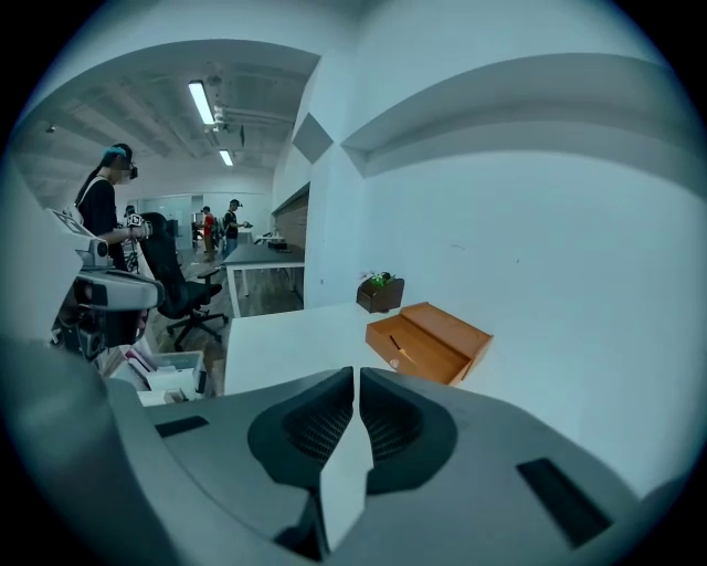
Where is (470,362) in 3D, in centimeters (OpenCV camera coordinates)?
(27.5, 18.2, 32.8)

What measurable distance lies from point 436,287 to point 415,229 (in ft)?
0.815

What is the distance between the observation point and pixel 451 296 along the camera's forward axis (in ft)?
1.736

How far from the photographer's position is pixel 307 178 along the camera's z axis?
1.628 metres

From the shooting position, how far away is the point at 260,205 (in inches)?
183.18

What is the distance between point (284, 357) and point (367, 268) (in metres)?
0.670

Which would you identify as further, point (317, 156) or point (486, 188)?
point (317, 156)

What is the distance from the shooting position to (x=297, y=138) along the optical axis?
2.880ft

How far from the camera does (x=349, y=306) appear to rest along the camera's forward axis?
69.3cm

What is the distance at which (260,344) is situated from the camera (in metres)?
0.410

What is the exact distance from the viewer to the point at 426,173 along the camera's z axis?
54.7cm

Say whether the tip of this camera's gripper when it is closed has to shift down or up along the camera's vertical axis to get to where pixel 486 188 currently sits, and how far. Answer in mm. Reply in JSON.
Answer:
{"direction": "up", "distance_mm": 345}

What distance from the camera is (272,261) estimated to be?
1.468 meters

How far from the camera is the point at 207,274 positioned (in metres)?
1.285

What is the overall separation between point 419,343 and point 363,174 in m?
0.934

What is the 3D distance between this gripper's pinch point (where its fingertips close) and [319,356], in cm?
33.4

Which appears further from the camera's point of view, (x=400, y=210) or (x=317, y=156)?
(x=317, y=156)

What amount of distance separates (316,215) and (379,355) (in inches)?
36.16

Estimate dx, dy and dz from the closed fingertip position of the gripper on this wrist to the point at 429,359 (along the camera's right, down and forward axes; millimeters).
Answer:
(204, 142, 287)

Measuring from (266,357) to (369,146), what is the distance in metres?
1.071

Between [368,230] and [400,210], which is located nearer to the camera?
[400,210]

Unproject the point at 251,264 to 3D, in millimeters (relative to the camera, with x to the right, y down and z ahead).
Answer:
(-919, -185, 1350)

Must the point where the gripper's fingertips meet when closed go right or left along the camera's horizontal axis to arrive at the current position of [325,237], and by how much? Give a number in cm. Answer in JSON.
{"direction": "left", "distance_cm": 15.3}

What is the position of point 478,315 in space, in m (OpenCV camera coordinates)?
(0.394, 0.095, 0.449)

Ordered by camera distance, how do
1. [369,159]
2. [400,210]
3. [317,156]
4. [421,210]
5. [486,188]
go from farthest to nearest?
[317,156]
[369,159]
[400,210]
[421,210]
[486,188]

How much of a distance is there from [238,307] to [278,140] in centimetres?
437.4

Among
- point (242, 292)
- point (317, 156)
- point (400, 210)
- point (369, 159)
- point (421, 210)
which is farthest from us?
point (242, 292)
